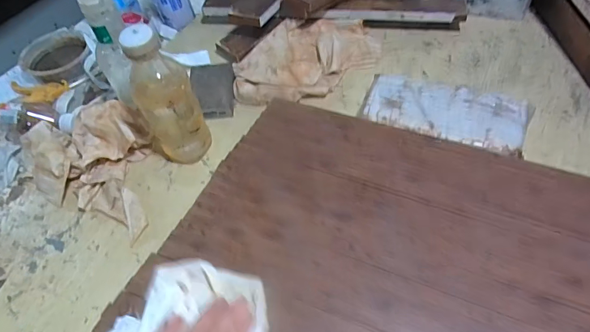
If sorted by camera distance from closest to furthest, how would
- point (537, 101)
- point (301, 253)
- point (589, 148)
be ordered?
point (301, 253) < point (589, 148) < point (537, 101)

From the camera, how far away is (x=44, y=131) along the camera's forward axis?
62.2 cm

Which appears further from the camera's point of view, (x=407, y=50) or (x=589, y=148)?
(x=407, y=50)

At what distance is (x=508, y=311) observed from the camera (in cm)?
39.3

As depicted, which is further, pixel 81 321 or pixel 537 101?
pixel 537 101

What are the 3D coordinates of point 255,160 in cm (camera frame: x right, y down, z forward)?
(-5.1, -0.7, 52.7)

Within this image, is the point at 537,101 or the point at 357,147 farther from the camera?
the point at 537,101

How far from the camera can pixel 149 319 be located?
1.281 ft

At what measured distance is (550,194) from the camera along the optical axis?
458mm

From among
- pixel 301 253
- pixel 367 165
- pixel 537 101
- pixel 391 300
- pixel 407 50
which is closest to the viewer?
pixel 391 300

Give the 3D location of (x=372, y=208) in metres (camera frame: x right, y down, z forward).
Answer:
(0.087, 0.048, 0.470)

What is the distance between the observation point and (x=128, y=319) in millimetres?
413

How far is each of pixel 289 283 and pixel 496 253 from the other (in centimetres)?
21.4

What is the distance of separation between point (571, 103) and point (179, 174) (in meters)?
0.594

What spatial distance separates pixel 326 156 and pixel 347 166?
29mm

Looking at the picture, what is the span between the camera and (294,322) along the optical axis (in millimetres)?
400

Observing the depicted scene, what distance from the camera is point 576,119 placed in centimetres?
61.1

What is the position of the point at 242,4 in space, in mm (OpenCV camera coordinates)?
(-91, -279, 720)

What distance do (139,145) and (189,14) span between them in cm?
34.0

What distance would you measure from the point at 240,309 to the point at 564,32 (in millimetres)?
698

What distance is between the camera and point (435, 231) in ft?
1.470

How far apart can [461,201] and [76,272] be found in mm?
472

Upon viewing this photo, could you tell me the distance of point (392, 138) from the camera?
531 mm
